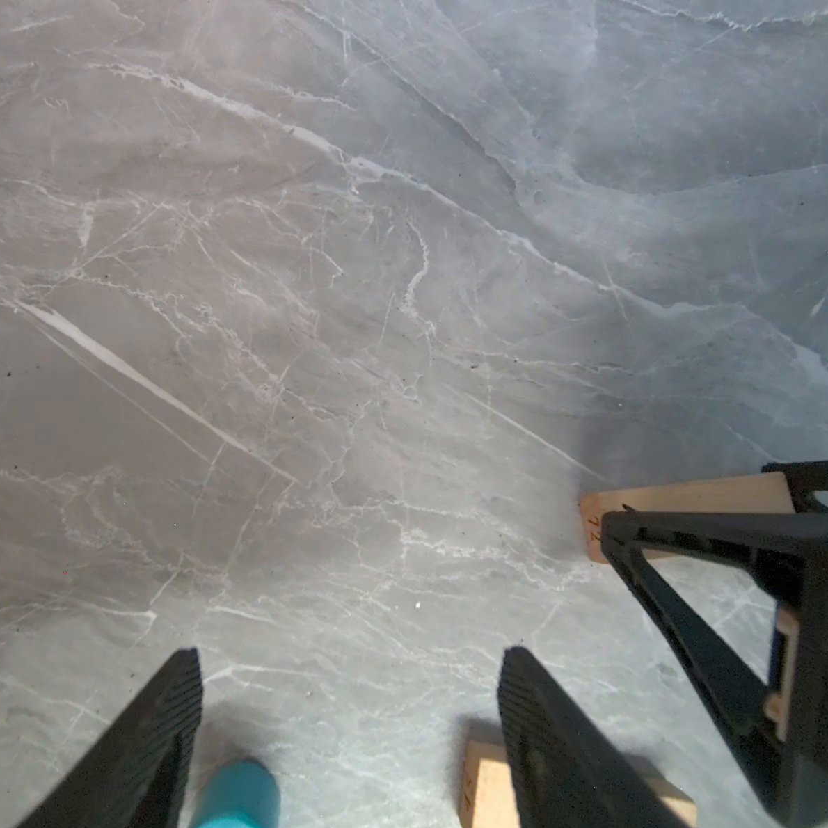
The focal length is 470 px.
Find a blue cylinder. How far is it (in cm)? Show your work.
Pixel: (234, 794)
Opposite edges: (201, 796), (280, 796)
Span in the image = 280 − 201 = 79 px
True span ≈ 2.6 cm
Depth = focal length × true span / span in the image = 470 × 2.6 / 79 = 15.5 cm
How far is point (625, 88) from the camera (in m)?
0.229
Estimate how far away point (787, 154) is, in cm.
22.6
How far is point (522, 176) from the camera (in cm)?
21.7
